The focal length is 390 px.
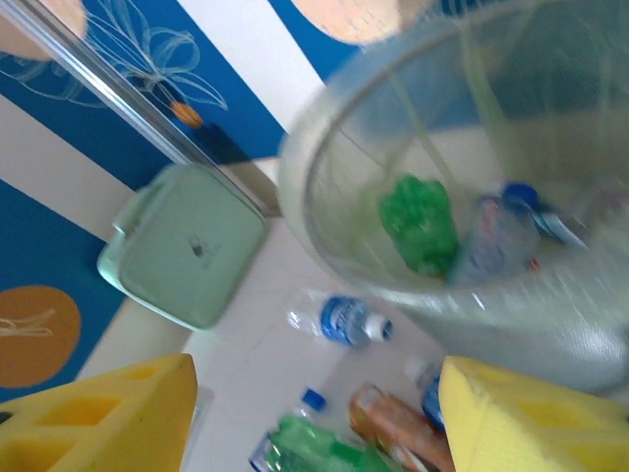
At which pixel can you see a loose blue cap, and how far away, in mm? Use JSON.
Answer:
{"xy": [314, 398], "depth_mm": 490}

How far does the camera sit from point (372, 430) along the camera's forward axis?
15.81 inches

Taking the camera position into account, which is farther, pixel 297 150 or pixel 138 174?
pixel 138 174

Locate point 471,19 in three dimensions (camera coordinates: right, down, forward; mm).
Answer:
(132, -180, 317)

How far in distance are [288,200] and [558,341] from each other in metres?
0.213

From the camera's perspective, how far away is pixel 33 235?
615 millimetres

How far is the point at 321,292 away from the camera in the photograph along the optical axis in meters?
0.629

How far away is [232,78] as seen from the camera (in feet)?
1.845

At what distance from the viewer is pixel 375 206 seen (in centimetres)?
39.4

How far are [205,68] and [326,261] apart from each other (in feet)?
1.450

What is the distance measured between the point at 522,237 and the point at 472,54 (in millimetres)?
167

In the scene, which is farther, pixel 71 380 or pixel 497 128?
pixel 71 380

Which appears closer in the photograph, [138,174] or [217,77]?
[217,77]

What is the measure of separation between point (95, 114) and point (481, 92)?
2.074ft

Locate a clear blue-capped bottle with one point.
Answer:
(499,235)

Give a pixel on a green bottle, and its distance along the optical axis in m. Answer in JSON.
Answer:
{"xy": [421, 221], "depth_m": 0.329}

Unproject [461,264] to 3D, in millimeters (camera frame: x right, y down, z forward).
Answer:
(132, 25, 343)

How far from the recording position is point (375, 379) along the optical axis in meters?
0.495

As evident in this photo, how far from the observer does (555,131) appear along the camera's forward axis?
36.2cm

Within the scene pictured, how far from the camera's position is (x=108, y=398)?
71mm
